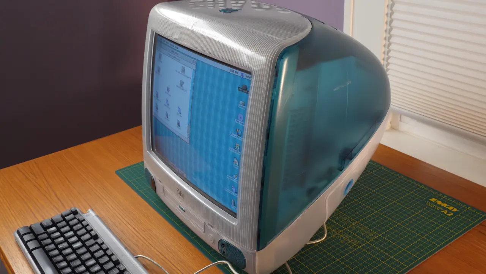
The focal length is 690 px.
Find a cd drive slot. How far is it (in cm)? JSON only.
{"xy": [183, 209], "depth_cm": 112.5}
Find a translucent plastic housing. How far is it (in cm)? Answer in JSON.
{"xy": [318, 121], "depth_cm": 96.6}
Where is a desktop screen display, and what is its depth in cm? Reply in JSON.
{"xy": [199, 119], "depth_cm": 104.5}
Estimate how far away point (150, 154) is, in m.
1.21
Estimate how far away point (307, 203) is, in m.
1.00
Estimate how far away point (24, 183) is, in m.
1.29
